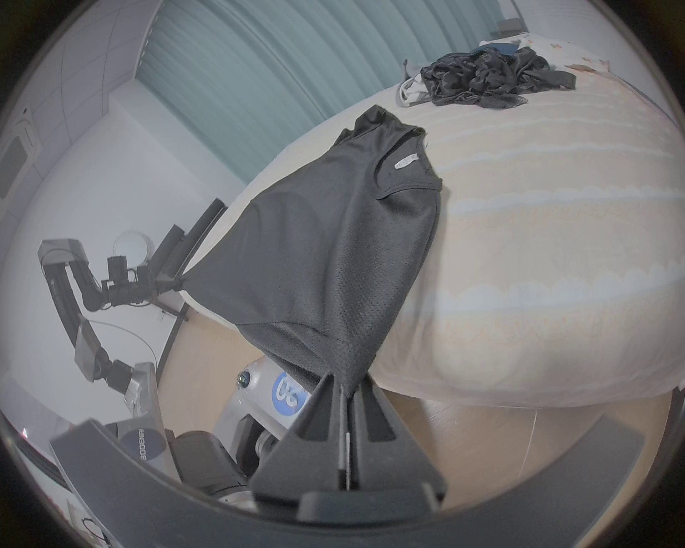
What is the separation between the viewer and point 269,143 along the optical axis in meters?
1.739

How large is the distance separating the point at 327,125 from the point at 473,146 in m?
1.035

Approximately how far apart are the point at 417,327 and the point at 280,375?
1.126 ft

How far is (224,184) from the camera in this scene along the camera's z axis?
2164 millimetres

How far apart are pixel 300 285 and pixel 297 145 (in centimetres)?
120.4

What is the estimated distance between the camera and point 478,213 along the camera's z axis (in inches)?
4.58

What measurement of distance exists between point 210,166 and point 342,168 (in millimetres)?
2787

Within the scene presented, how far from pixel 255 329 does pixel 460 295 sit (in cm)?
18.1

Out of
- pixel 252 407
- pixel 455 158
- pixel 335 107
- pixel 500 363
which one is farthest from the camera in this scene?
pixel 335 107

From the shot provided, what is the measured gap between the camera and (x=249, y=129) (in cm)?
159.4

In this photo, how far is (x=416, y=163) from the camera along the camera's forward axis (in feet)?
0.588

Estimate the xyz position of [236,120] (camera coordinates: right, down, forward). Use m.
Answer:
(-1.187, -1.706, 1.502)

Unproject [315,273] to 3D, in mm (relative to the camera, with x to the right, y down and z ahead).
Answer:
(-24, 0, 164)

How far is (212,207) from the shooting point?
206.9 centimetres

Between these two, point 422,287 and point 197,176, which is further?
point 197,176

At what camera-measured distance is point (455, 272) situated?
0.349 ft

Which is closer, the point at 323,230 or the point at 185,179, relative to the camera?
the point at 323,230

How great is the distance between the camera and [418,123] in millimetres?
263

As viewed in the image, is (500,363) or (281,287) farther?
(281,287)

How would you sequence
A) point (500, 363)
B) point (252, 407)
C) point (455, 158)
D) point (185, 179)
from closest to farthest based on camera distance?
1. point (500, 363)
2. point (455, 158)
3. point (252, 407)
4. point (185, 179)

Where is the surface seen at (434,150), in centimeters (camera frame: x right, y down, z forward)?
(11.6, -15.6, 19.1)

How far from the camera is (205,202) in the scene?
6.694 ft
